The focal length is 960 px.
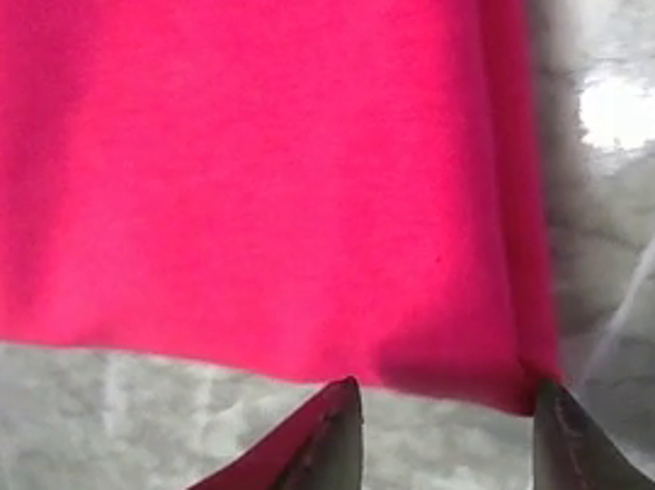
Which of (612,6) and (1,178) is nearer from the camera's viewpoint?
(612,6)

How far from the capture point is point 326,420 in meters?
0.12

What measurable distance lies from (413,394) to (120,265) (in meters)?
0.06

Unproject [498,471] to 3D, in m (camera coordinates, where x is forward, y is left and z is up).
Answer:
(0.164, -0.030, -0.040)

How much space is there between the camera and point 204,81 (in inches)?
6.04

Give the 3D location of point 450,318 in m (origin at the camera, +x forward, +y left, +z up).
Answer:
(0.140, -0.018, -0.011)

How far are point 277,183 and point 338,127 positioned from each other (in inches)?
0.68

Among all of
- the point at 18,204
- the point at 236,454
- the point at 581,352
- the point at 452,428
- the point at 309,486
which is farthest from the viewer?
the point at 236,454

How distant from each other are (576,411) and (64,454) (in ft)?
0.61

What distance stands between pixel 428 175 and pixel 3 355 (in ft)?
0.58

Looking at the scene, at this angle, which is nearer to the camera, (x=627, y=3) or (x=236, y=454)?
(x=627, y=3)

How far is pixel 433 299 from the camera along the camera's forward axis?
5.53 inches

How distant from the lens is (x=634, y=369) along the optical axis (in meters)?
0.14

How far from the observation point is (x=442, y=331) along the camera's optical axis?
0.467ft

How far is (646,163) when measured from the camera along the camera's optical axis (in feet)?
0.40

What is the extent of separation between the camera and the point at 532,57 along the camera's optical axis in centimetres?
12.9

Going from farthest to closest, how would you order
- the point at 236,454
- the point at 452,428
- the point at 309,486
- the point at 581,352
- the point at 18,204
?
the point at 236,454 → the point at 18,204 → the point at 452,428 → the point at 581,352 → the point at 309,486

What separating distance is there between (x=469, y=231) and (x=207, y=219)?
52 millimetres

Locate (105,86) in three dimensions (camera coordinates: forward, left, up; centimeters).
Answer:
(16.6, 3.6, 2.6)

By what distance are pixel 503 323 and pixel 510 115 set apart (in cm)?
3.0

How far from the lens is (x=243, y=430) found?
21.2 centimetres

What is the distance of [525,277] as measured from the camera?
137mm
